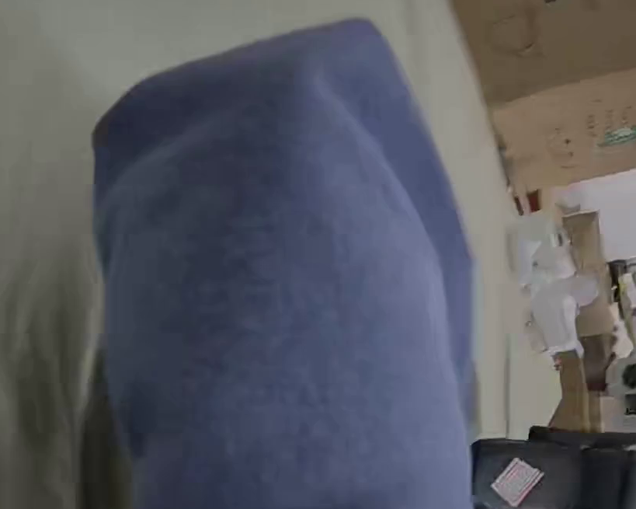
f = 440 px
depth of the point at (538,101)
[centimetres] Roughly 73.8 cm from the viewpoint.
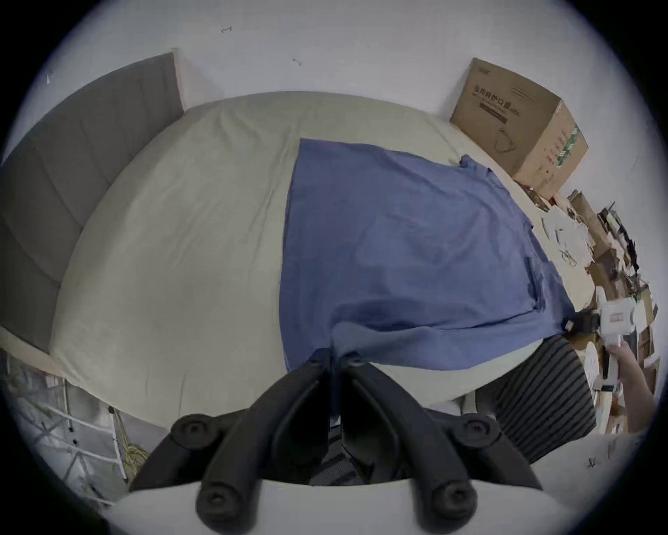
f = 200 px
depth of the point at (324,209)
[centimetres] Roughly 27.9 cm from the viewpoint.
